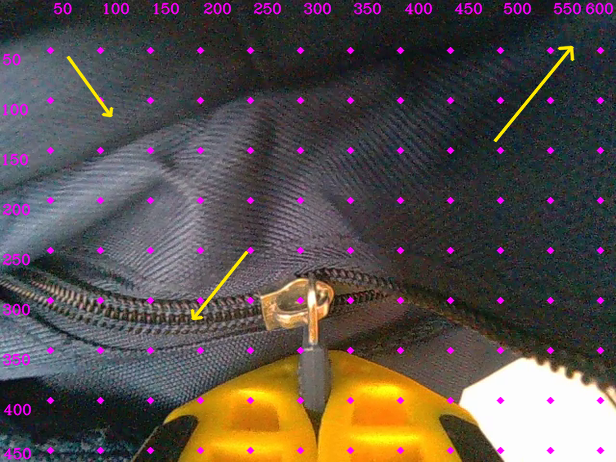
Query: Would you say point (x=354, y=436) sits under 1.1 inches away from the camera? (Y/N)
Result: N
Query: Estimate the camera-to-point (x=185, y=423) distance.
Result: about 2.4 inches
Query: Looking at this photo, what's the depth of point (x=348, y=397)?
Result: about 2.7 inches
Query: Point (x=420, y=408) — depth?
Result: about 2.6 inches
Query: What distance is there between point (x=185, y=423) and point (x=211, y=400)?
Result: about 0.3 inches
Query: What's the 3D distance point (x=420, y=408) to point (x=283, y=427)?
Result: about 0.9 inches
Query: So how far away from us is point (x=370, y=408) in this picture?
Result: about 2.8 inches
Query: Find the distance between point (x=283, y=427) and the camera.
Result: about 2.4 inches
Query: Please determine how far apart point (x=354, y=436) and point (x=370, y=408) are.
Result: about 0.5 inches
